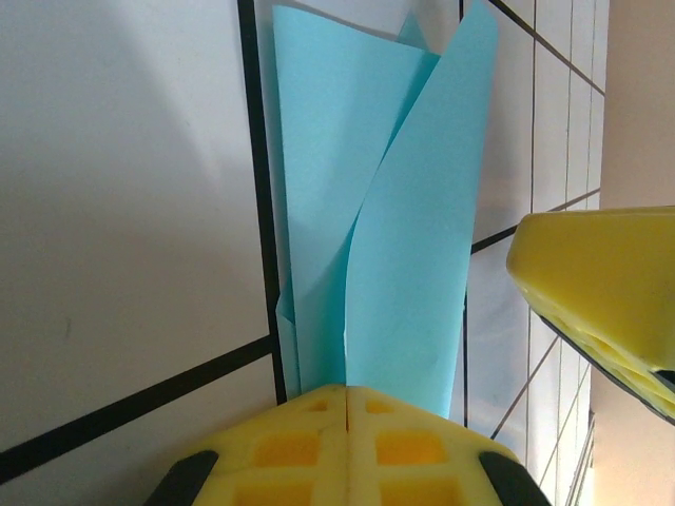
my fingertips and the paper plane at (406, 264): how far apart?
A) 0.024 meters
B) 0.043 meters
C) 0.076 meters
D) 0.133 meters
B) 0.043 meters
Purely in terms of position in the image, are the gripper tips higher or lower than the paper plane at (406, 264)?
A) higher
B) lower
B) lower
